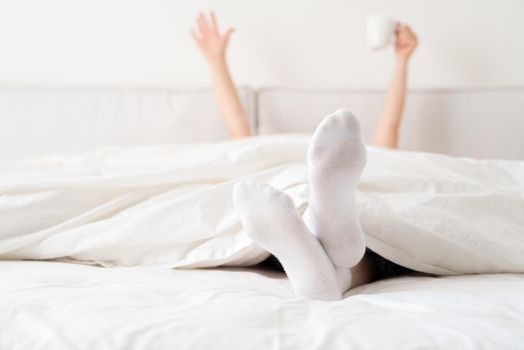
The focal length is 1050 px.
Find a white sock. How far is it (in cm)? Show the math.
Location: (335, 188)
Endpoints: (335, 112), (337, 266)
Size in the image = sqrt((337 - 335)^2 + (266 - 112)^2) = 154 px
Real size: about 25.0 cm
Depth = focal length * real size / size in the image = 1050 * 25.0 / 154 = 170.5 cm
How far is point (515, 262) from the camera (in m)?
1.81
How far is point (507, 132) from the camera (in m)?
2.55
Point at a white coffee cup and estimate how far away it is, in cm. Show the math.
Location: (379, 31)
Endpoints: (375, 49), (382, 15)
Size in the image = sqrt((382 - 375)^2 + (49 - 15)^2) = 35 px
Real size: about 8.7 cm
Depth = focal length * real size / size in the image = 1050 * 8.7 / 35 = 261.0 cm
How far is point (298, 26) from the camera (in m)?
2.87
